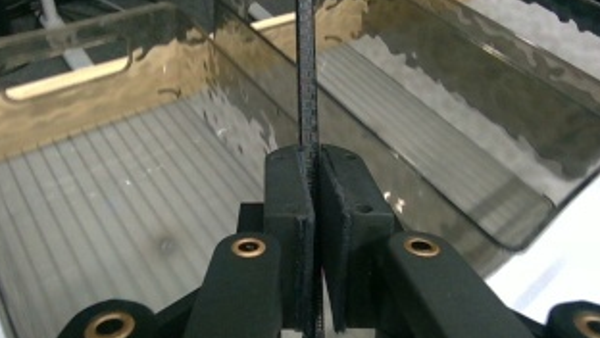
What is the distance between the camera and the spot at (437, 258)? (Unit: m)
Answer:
0.070 meters
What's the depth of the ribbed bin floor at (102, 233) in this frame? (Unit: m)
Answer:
0.240 meters
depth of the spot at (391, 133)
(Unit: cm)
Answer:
34.8 centimeters
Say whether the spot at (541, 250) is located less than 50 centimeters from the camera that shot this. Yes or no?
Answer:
yes
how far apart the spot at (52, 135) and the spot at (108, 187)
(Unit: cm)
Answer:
6.2 centimeters
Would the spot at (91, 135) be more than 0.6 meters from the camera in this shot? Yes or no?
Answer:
no
